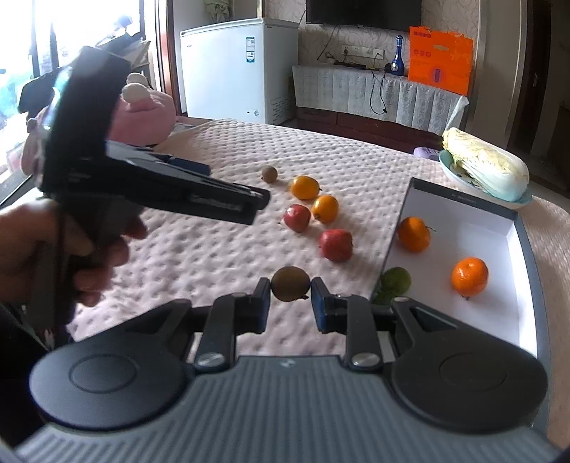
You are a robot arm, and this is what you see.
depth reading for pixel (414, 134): 1541 millimetres.
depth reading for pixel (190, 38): 1622 millimetres.
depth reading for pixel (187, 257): 269 millimetres.
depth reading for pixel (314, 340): 196 millimetres.
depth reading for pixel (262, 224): 318 millimetres.
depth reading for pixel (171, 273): 249 millimetres.
